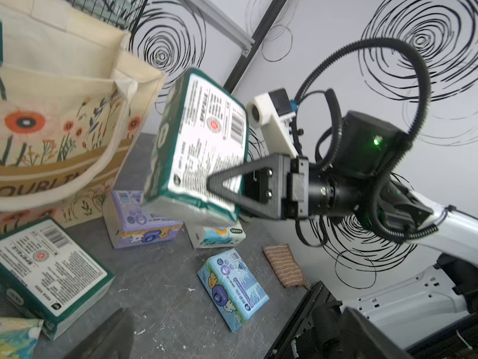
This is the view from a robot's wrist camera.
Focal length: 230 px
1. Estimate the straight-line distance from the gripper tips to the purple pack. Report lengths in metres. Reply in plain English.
The purple pack sits 0.396 m from the gripper's fingertips.
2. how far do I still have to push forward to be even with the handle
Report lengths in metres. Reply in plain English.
Counting only the direction the gripper points, the handle is ahead of the jaw tips by 0.160 m.
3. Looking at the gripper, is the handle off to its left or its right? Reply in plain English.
To center on the handle, the arm must translate left.
